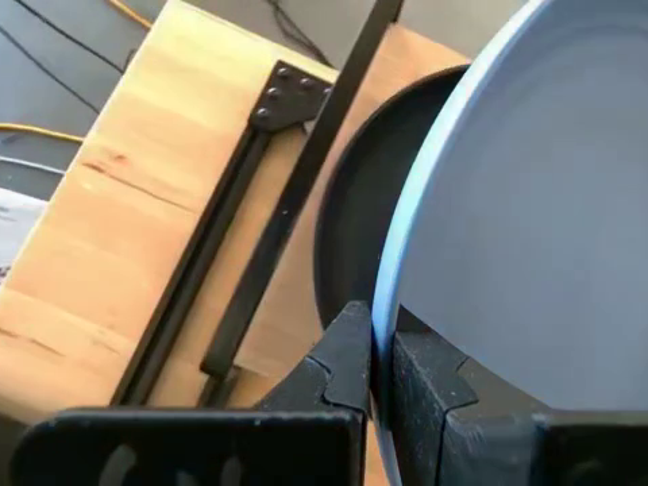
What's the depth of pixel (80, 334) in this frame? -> The camera is 33.1 centimeters from pixel (80, 334).
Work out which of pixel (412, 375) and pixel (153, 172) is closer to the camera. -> Pixel (412, 375), I think.
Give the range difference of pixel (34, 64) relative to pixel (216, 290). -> Around 86.6 centimeters, I think.
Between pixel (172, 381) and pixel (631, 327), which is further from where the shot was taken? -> Pixel (172, 381) lies farther out.
